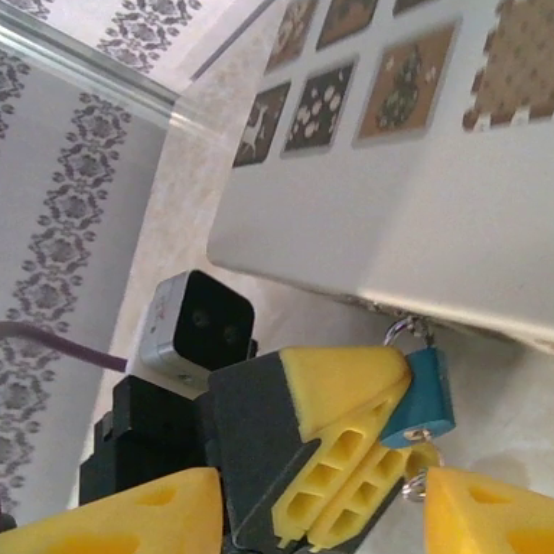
Operator: does the gripper's pointing line pass within 20 millimetres of the padlock near (423, 388)
(Y/N)
Robot: N
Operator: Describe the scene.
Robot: A robot gripper with yellow and black fingers is next to a teal padlock at the edge of a pale box-like object decorated with square stickers. A small camera-like device with a cable sits on the left. Patterned grey and white wallpaper or fabric is visible in the background.
Operator: Determine the axial distance between the fingertips and the padlock near (423, 388). Report lengths in mm. No need to be exact.
Robot: That'd be 69 millimetres.
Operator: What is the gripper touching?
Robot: A teal padlock, it appears
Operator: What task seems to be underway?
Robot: A robot seems to be handling a padlock attached to a pale, sticker-covered object.
